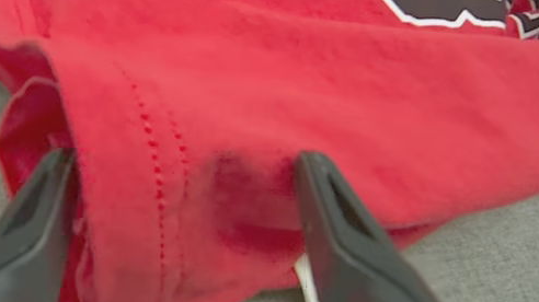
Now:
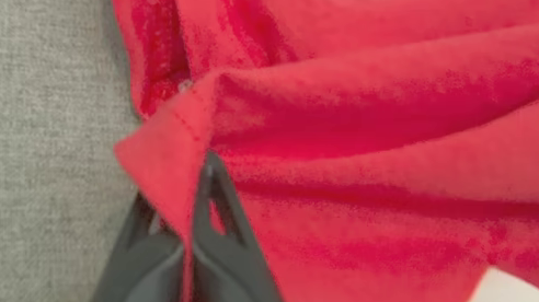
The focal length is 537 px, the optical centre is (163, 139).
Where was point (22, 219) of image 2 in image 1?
out of view
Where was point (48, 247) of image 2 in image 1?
out of view
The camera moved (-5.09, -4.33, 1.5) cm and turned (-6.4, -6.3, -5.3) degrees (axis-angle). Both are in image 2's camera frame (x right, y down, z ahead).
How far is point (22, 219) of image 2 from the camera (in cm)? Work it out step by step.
Same point in image 1: out of view, so can't triangulate
Estimated depth: about 12.5 cm
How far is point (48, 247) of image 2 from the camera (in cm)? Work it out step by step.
Same point in image 1: out of view, so can't triangulate
Estimated depth: about 12.4 cm
